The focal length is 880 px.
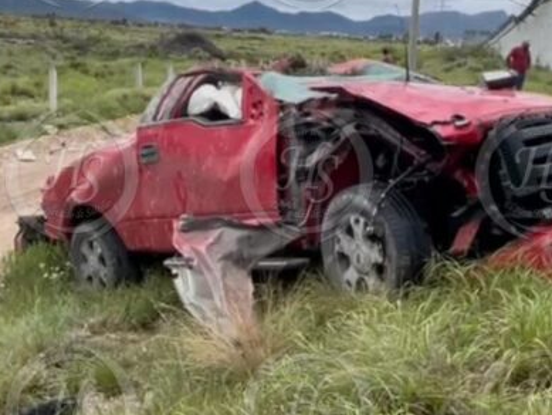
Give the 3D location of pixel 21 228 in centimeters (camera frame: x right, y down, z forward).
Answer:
(-220, 18, 774)

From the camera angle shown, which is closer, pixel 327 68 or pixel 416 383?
pixel 416 383

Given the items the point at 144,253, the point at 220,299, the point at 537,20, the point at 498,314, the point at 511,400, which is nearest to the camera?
the point at 511,400

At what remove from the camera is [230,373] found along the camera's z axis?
13.2ft

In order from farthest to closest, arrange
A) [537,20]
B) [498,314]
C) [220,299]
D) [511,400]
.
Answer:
1. [537,20]
2. [220,299]
3. [498,314]
4. [511,400]

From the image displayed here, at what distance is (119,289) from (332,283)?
1912 mm

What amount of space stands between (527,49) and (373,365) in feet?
58.9

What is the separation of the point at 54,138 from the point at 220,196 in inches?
483

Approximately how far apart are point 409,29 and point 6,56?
93.6 ft

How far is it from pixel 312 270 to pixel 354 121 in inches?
36.7

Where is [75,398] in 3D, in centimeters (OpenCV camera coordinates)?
(-97, 93, 438)

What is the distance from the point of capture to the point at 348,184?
505 cm

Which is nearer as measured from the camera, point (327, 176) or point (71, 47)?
point (327, 176)

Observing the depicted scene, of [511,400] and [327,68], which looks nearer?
[511,400]

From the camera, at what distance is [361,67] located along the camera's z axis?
266 inches

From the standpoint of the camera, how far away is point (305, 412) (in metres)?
3.39

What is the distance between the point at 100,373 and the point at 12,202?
24.5 ft

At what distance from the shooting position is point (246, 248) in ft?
17.0

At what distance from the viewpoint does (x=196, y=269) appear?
196 inches

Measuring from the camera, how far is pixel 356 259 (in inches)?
186

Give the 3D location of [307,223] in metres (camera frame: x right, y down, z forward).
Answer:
(0.18, 0.09, 5.06)

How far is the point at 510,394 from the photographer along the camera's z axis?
338 cm

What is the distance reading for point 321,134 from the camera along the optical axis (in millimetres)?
5029
